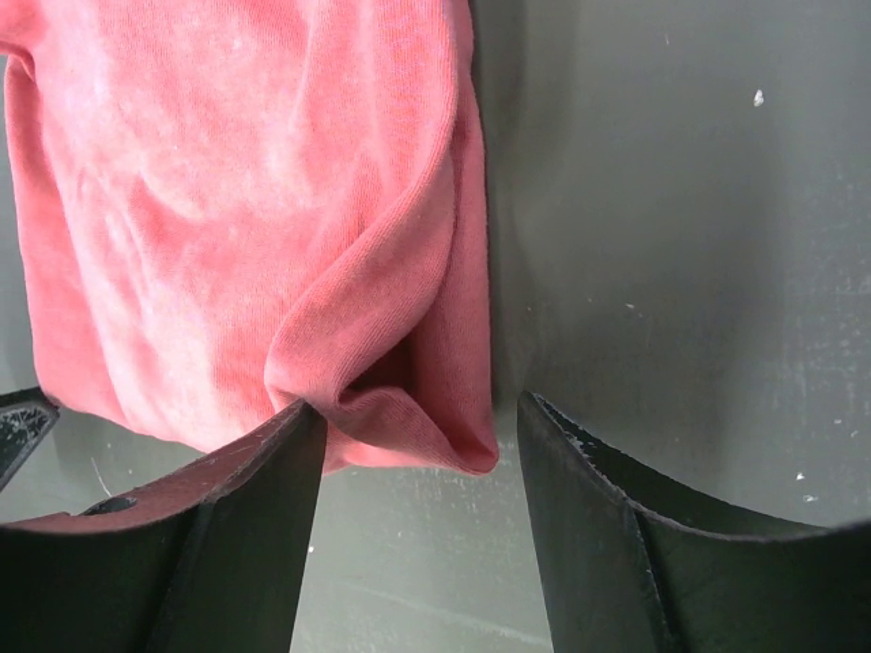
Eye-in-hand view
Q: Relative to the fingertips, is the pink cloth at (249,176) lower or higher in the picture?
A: In the picture, the pink cloth at (249,176) appears higher than the fingertips.
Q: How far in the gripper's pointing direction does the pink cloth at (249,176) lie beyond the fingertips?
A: 59 mm along the approach axis.
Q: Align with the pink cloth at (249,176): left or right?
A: My answer: left.
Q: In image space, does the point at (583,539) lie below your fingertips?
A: Yes.
